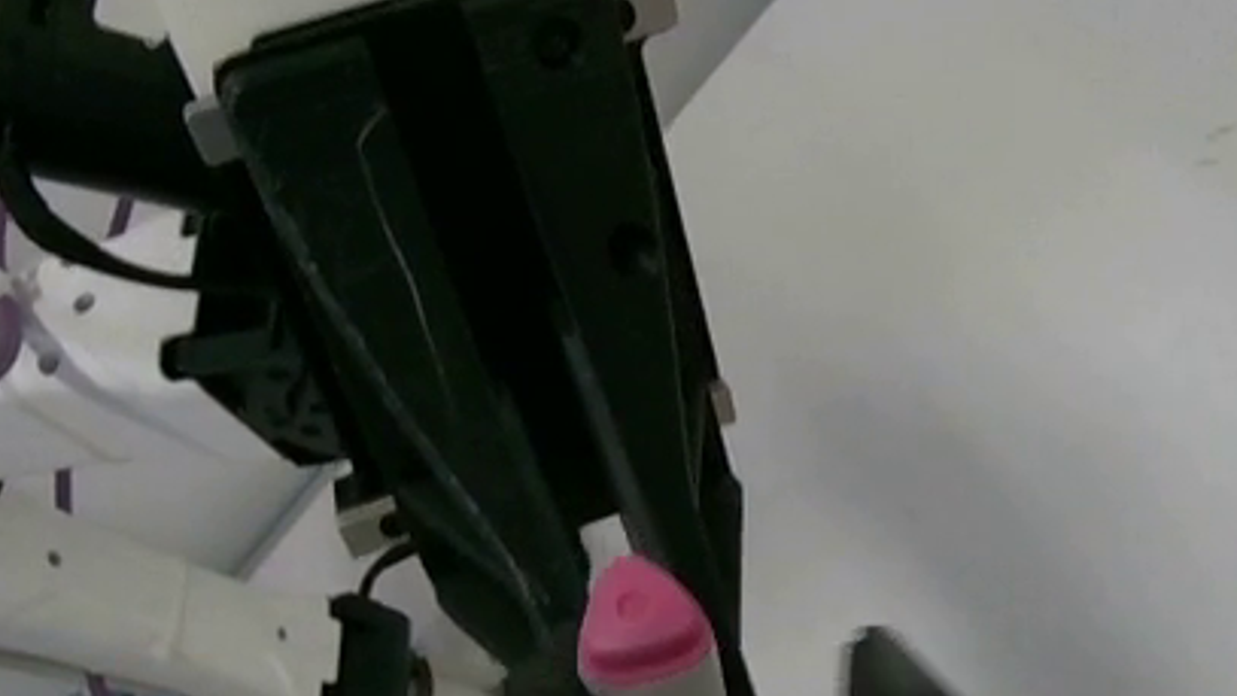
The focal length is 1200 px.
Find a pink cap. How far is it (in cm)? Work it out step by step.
Location: (645, 627)
Opposite edges: (645, 560), (645, 682)
Span in pixels = 682 − 560 = 122 px
Real span ≈ 1.2 cm
Depth = focal length × real span / span in pixels = 1200 × 1.2 / 122 = 11.8 cm
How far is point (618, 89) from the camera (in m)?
0.182
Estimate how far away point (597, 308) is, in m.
0.182
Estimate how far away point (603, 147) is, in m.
0.183
